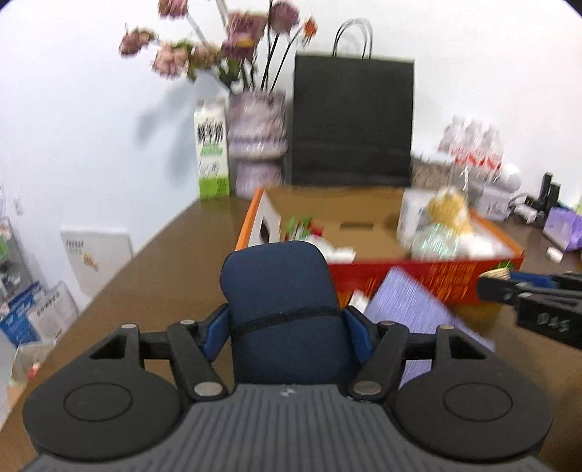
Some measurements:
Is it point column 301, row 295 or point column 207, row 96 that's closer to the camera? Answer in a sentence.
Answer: The closer one is point column 301, row 295.
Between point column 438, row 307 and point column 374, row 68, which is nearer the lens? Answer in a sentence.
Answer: I'd say point column 438, row 307.
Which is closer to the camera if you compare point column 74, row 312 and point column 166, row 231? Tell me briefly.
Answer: Should be point column 166, row 231.
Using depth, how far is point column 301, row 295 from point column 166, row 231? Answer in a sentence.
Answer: That's roughly 40.5 centimeters.
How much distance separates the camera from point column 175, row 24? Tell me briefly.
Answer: Close to 51.3 centimeters.
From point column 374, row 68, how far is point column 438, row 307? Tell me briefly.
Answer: Estimated: 48.3 centimeters.
